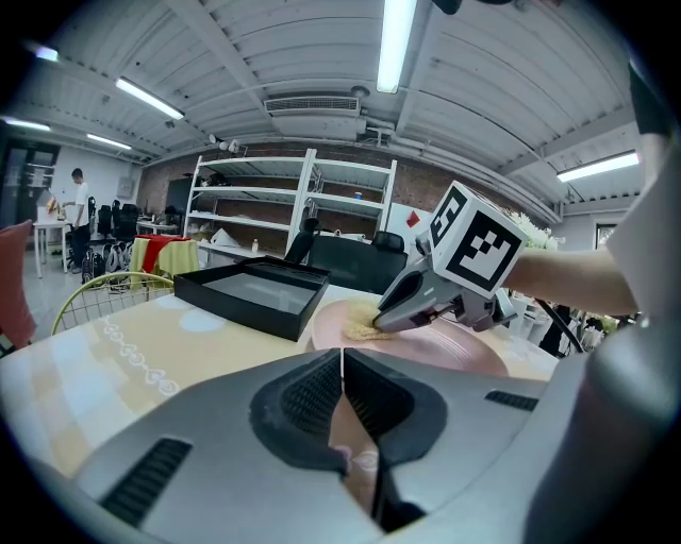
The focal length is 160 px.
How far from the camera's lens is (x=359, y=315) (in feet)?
0.696

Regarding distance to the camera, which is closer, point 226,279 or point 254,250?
point 226,279

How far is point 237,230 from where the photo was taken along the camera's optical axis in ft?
7.818

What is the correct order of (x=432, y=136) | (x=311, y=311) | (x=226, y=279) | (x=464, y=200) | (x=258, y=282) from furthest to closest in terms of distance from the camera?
(x=432, y=136) → (x=258, y=282) → (x=226, y=279) → (x=311, y=311) → (x=464, y=200)

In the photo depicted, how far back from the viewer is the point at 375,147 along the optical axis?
2.040 meters

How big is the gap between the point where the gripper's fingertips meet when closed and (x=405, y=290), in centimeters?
13.9

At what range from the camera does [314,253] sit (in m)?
1.296

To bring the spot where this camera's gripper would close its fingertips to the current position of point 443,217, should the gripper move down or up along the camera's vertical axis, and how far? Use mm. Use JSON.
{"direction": "up", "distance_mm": 105}

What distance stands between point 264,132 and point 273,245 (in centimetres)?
206.0

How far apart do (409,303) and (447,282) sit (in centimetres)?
5.0

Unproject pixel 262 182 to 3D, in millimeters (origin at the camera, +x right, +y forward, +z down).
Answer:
(-1303, 2329, -1476)

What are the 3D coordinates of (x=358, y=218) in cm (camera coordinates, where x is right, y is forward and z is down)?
(25.4, 230.3, -77.5)

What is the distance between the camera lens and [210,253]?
2445mm

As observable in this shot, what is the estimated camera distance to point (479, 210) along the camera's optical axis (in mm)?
90

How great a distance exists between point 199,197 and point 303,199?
2320 mm

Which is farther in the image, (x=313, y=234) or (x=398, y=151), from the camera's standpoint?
(x=398, y=151)

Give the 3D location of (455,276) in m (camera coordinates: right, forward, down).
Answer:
(0.092, 0.113, 0.005)

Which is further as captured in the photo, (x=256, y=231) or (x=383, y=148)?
(x=256, y=231)

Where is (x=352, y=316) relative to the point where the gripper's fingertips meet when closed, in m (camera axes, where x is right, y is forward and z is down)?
(0.008, 0.101, 0.008)

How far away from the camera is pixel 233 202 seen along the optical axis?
2438 mm

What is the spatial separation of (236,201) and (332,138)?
1.926 meters

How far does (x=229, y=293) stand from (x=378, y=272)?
128.5 centimetres

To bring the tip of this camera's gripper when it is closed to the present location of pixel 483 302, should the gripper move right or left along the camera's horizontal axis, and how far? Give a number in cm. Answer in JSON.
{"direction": "right", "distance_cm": 12.3}

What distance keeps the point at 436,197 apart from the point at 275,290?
272.1cm

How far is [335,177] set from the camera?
2.120 m

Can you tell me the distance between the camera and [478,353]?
0.177 metres

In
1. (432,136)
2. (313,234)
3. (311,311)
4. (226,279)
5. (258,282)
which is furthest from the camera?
(432,136)
